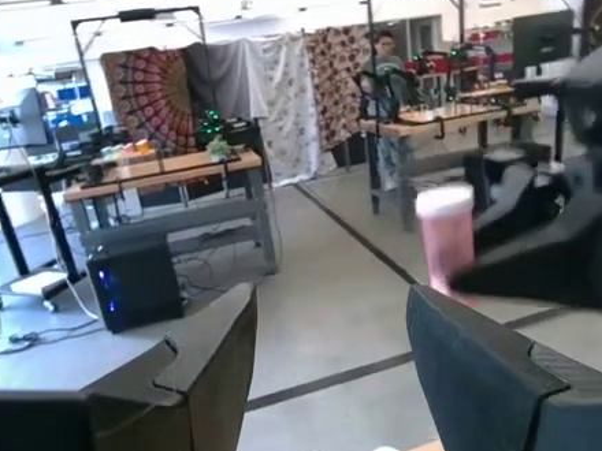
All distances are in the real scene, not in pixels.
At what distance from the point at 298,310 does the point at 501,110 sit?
222.8cm

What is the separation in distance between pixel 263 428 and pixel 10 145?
100.01 inches

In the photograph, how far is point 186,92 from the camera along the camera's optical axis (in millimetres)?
4230

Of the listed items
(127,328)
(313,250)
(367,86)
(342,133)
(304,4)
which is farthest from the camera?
(342,133)

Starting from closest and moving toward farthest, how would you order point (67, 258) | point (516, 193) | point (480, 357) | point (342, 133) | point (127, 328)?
point (480, 357), point (516, 193), point (127, 328), point (67, 258), point (342, 133)

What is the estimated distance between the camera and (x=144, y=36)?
410.5cm

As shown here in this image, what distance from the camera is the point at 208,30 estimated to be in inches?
183.74

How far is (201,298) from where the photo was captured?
2.866 metres

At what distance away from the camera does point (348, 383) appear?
6.470 ft

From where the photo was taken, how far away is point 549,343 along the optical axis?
2.091 metres

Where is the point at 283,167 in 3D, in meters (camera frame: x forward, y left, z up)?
(5.286, 0.204, 0.689)

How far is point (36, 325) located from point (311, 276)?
1.805 m

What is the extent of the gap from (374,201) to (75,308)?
2.745 metres

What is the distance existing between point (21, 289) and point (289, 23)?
3.720 meters

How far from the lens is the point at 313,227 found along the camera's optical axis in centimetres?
392.7

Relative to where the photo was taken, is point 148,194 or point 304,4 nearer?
point 148,194

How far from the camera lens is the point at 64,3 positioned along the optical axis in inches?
168.86

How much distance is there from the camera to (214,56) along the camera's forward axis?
4.603 meters

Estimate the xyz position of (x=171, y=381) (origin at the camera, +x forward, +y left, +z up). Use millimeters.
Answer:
(60, 18, -21)

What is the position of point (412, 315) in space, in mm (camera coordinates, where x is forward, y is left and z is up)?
(105, -26, -21)

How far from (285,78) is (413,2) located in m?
1.548

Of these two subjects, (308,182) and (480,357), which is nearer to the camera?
(480,357)

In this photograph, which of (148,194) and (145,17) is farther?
(145,17)
